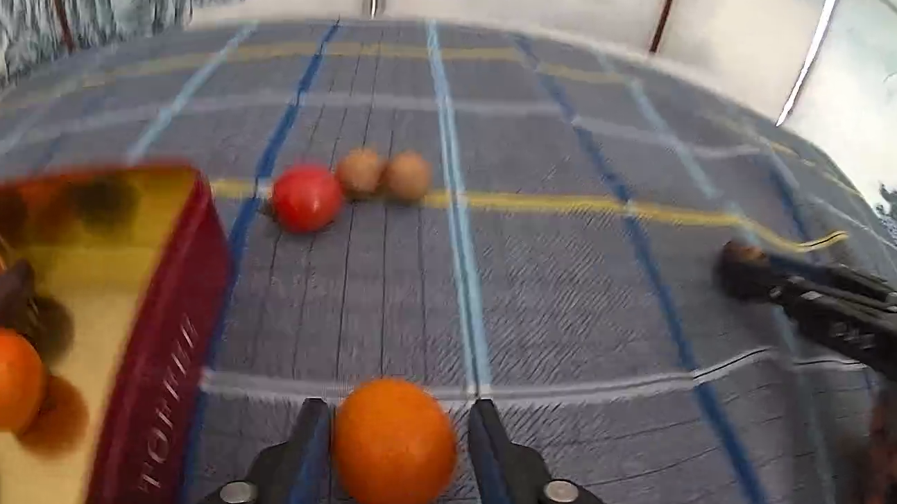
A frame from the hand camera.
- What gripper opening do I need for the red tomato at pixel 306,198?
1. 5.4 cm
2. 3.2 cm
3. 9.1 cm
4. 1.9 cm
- 2
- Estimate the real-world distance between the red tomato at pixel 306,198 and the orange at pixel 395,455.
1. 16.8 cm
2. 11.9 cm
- 2
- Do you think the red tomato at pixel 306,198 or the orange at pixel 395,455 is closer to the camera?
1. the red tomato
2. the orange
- 2
